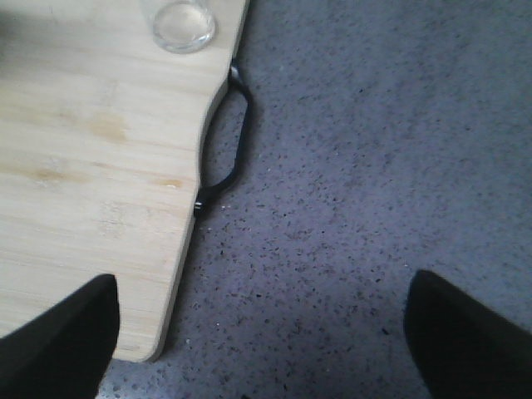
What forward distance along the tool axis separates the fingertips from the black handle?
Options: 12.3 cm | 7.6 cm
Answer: 12.3 cm
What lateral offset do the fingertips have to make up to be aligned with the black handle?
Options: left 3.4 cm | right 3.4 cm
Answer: left 3.4 cm
